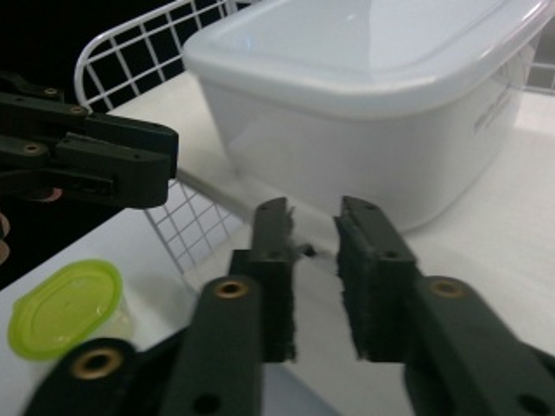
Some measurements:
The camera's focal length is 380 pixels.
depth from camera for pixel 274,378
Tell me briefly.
Roughly 317 mm from the viewpoint.
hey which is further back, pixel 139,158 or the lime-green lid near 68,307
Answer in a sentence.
The lime-green lid near 68,307 is the farther one.
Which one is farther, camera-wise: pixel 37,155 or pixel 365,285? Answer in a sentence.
Pixel 37,155 is the more distant one.
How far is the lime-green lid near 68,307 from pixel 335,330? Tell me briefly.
About 243 mm.
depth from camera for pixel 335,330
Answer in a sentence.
Pixel 335,330 sits about 321 mm away.
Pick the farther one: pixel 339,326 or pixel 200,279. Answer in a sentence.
My answer is pixel 200,279.
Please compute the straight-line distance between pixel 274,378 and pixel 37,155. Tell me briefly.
Just about 259 mm.
